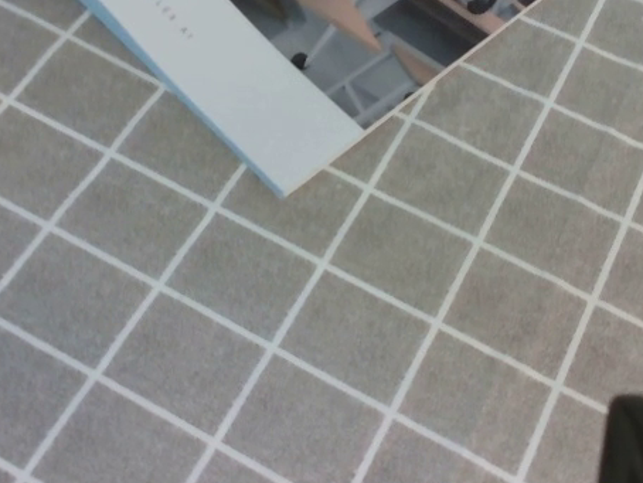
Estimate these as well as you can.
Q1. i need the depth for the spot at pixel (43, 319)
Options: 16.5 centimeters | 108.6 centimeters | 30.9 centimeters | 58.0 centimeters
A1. 30.9 centimeters

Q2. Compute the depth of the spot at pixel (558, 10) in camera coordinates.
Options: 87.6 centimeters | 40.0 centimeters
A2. 40.0 centimeters

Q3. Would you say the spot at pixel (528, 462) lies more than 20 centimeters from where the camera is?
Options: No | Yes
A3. Yes

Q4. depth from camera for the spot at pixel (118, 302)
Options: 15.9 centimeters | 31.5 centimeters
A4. 31.5 centimeters

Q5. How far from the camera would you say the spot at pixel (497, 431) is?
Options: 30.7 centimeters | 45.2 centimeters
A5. 30.7 centimeters

